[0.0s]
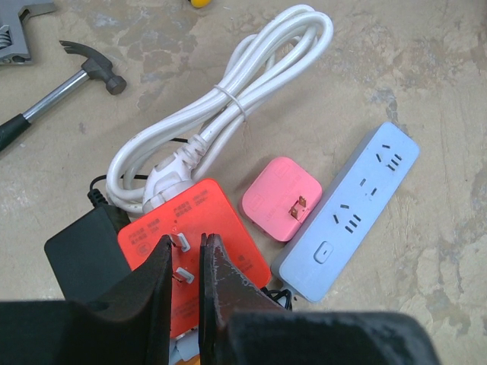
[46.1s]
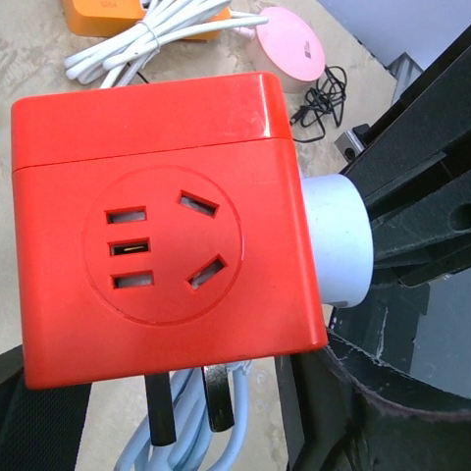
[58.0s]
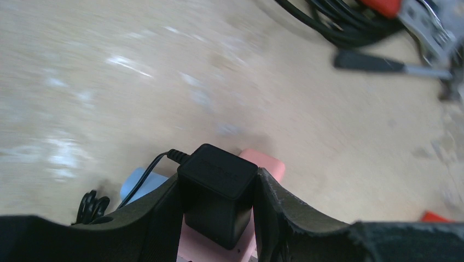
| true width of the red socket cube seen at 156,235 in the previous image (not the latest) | 5.6 centimeters. |
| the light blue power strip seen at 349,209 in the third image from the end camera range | 27.5 centimeters. |
